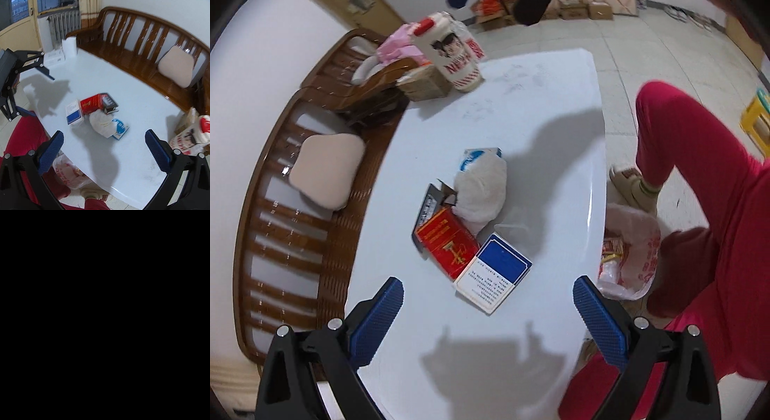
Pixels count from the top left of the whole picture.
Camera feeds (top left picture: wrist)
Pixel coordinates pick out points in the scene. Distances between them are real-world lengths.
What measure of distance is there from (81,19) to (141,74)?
1.120 metres

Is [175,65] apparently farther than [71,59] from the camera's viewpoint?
Yes

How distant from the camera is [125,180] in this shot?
0.253 meters

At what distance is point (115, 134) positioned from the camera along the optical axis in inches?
12.63

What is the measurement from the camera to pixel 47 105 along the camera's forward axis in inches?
15.32

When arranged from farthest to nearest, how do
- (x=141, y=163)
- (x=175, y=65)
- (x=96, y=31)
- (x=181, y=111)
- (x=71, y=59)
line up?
1. (x=96, y=31)
2. (x=175, y=65)
3. (x=71, y=59)
4. (x=181, y=111)
5. (x=141, y=163)

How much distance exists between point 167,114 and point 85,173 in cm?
40.6

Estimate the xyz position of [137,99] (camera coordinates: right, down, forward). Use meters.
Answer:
(0.146, -0.024, 0.438)

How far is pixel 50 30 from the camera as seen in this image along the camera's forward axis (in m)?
0.903

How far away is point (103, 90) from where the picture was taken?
17.77 inches

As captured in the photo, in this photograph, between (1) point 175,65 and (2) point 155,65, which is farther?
(2) point 155,65

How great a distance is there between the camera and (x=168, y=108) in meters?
0.421

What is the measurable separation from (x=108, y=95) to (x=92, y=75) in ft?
0.578

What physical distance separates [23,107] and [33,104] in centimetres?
83.5

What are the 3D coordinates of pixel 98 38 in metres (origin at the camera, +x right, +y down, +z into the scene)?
(-0.111, -1.048, 1.370)

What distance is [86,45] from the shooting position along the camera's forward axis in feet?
3.963

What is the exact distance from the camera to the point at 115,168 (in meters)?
0.277
